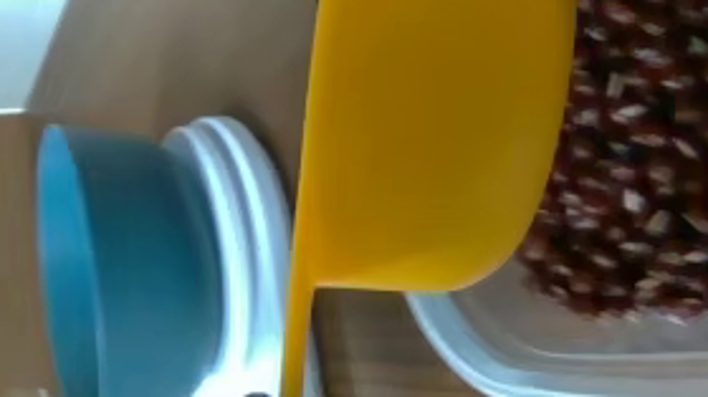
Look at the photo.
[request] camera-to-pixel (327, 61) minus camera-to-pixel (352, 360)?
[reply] -290 mm.
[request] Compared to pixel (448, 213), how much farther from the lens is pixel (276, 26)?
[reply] 326 mm.
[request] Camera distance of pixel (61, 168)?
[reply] 467 mm.
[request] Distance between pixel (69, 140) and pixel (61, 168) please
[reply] 89 mm.
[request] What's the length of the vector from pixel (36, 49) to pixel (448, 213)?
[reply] 1005 mm.
